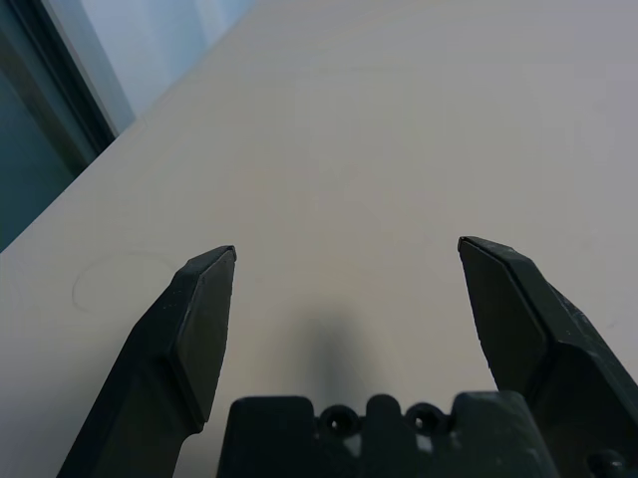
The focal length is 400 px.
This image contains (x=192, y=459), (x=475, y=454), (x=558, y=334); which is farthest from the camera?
(x=192, y=459)

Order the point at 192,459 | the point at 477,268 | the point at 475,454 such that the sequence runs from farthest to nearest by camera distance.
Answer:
the point at 192,459 > the point at 477,268 > the point at 475,454

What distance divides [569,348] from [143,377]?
0.082 m

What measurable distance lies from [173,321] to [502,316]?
0.254 feet

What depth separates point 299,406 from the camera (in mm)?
62

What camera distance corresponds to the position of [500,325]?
0.097 metres

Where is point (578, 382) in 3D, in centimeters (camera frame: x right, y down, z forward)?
(4.8, 2.6, 7.4)

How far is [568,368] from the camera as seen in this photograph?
0.250 feet

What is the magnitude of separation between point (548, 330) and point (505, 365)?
0.76 inches

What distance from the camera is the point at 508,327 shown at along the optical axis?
9.3 centimetres

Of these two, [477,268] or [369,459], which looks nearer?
[369,459]

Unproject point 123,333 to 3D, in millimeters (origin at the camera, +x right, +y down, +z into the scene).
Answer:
(-108, 49, 210)

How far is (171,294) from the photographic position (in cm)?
9.3

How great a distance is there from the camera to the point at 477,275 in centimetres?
11.2

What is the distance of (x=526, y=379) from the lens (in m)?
0.084

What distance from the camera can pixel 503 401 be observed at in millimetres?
61

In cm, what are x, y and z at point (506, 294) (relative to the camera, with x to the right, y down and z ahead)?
(4.4, 1.3, 9.5)

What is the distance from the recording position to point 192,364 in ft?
0.281

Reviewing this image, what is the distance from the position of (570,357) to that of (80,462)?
8.7cm

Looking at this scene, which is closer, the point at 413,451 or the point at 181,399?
the point at 413,451

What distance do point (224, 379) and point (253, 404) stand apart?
132 millimetres

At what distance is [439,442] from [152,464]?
2.17 inches

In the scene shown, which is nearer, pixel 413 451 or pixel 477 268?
pixel 413 451
